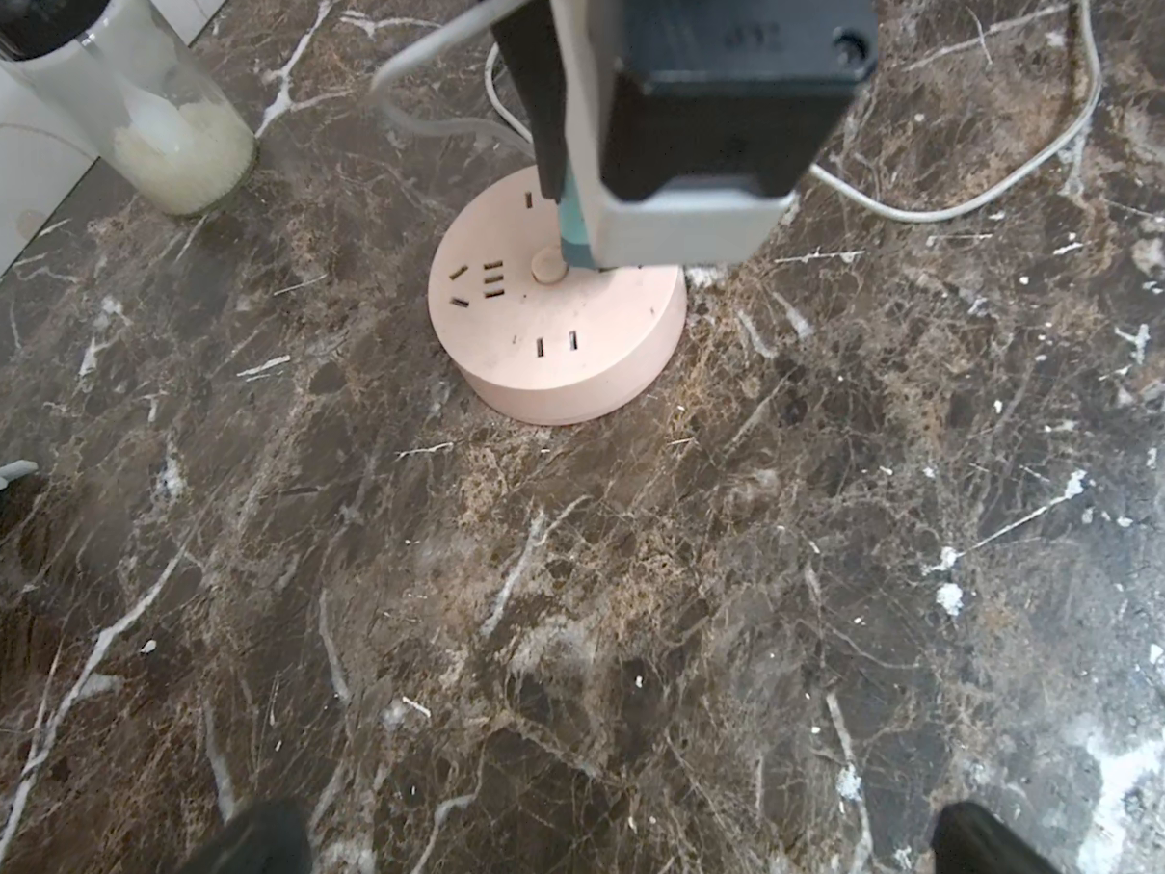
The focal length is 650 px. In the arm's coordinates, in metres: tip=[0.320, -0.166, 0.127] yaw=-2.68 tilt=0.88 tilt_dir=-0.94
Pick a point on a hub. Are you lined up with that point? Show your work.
Hub: pixel (559, 329)
Where the gripper would land if it went straight down: (694, 789)
Error right in the picture ≈ -0.039 m
Error up in the picture ≈ 0.146 m
Picture right, in the arm's axes = (cos(yaw), sin(yaw)) = (cos(-2.68), sin(-2.68)) = (-0.895, -0.445)
Picture up, in the arm's axes = (-sin(yaw), cos(yaw)) = (0.445, -0.895)
Move = error right × picture right + error up × picture up = -0.039 × (-0.895, -0.445) + 0.146 × (0.445, -0.895) = (0.100, -0.113) m
Goal = tip + move = (0.320, -0.166) + (0.100, -0.113) = (0.420, -0.279) m
Distance to move = √(0.100² + (-0.113)²) = 0.151 m
Lined up (within 0.02 m)? 0.151 ≥ 0.02, so no
